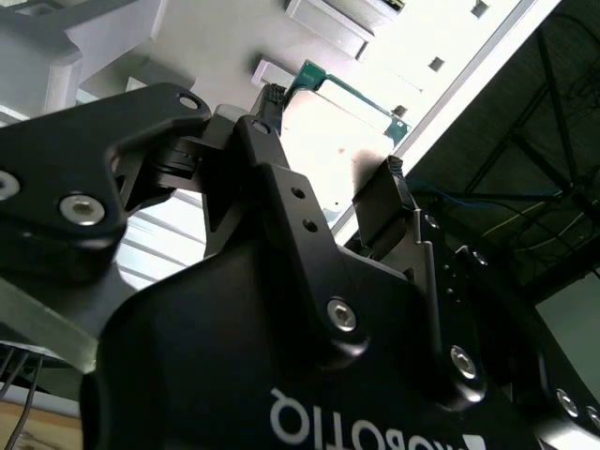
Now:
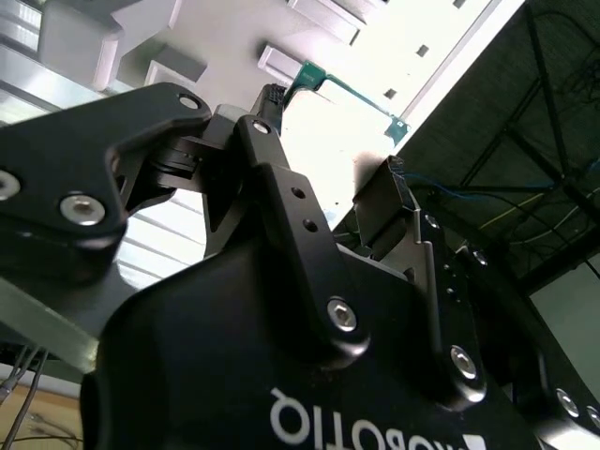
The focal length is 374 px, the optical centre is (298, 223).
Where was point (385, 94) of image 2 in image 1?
[394, 110]
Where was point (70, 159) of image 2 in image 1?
on the gripper
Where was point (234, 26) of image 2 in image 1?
[225, 38]
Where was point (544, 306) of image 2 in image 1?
[549, 314]
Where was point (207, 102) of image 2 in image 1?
hidden
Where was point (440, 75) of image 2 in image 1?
[455, 91]
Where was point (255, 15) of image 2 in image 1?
[249, 25]
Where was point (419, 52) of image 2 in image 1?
[432, 66]
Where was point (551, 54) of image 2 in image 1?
[558, 59]
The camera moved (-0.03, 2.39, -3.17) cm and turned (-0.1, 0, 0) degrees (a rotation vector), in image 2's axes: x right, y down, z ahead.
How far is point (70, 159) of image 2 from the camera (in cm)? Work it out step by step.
Same point in image 1: it moves with the camera, so can't triangulate
Estimated depth ≈ 7.0 cm
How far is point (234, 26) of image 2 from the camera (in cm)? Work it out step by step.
Same point in image 1: (225, 38)
Lens distortion: small
Corrected for the turn = (225, 38) rotated by (0.1, 0, 0) degrees = (225, 37)
Disparity in y = 37 - 26 = 11 px
Pixels from centre = 37 - 223 = -186 px
Depth = (focal length · move down - pixels from centre · move ahead) / disparity = (374 · 2.39 - (-186) · (-3.17)) / 11 = (893.86 - 589.62) / 11 = 304.24 / 11 = 27.7 cm
